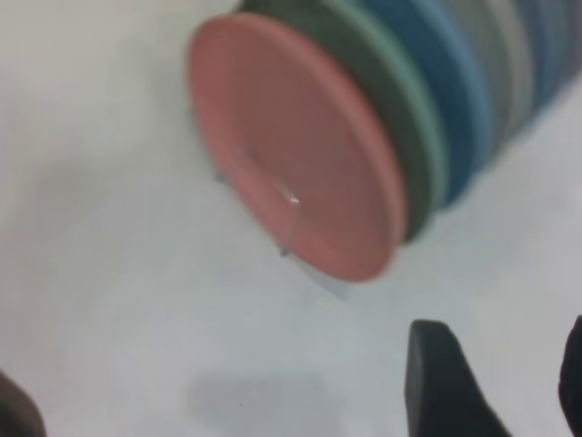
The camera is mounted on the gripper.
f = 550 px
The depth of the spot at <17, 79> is 45 cm.
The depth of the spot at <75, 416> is 40 cm.
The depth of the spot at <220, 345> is 43 cm.
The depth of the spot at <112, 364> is 42 cm.
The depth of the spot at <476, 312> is 48 cm.
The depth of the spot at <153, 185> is 46 cm.
